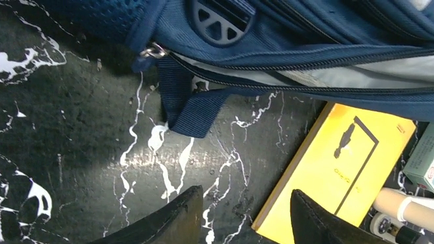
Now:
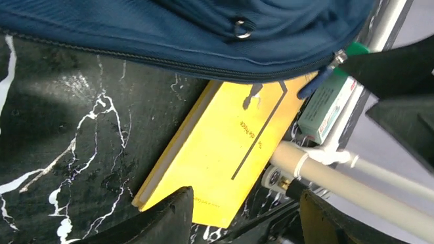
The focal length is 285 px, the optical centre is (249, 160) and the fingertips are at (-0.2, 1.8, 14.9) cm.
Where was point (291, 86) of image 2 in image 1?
[382, 137]
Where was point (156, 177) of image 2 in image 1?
[268, 208]
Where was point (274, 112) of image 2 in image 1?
[368, 160]
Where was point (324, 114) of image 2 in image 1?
[430, 161]
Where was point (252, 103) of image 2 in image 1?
[343, 153]
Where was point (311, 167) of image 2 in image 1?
[419, 212]
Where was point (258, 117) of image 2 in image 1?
[351, 164]
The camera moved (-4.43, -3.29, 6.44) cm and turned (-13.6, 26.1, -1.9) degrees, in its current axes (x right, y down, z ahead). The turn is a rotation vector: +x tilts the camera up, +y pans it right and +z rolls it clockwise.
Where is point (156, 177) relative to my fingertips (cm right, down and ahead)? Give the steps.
Match in image 1: (268, 208)
Lens distortion: small
Without the rotation = (268, 208) rotated by (13.6, -26.1, 1.9) degrees = (132, 138)
Parallax in y = 138 - 177 = -39 px
Pixels from centre = 138 - 160 = -22 px
Depth = (focal length * move down - pixels from centre * move ahead) / parallax = (285 * (-3.29) - (-22) * 6.44) / (-39) = (-937.65 - (-141.68)) / (-39) = -795.97 / (-39) = 20.4 cm
Right of the camera = (x - centre x) * depth / focal length = (156 - 249) * 20.4 / 285 = -6.7 cm
Down from the camera = (y - centre y) * depth / focal length = (177 - 160) * 20.4 / 285 = 1.2 cm
From the fingertips = (right, down, depth) - fingertips = (-6.7, 1.2, 20.4) - (-0.2, 1.8, 14.9) = (-6.5, -0.6, 5.5) cm
Between the fingers? no
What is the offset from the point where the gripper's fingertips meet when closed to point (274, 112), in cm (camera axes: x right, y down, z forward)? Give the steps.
Match in image 1: (368, 160)
Lens distortion: small
Without the rotation = (368, 160) rotated by (13.6, -26.1, 1.9) degrees = (234, 94)
Parallax in x = 234 - 274 = -40 px
Pixels from centre = 234 - 249 = -15 px
Depth = (focal length * move right - pixels from centre * move ahead) / parallax = (285 * (-4.43) - (-15) * 6.44) / (-40) = (-1262.55 - (-96.6)) / (-40) = -1165.95 / (-40) = 29.1 cm
Right of the camera = (x - centre x) * depth / focal length = (274 - 249) * 29.1 / 285 = 2.6 cm
Down from the camera = (y - centre y) * depth / focal length = (112 - 160) * 29.1 / 285 = -4.9 cm
From the fingertips = (right, down, depth) - fingertips = (2.6, -4.9, 29.1) - (-0.2, 1.8, 14.9) = (2.8, -6.7, 14.2) cm
Between the fingers? no
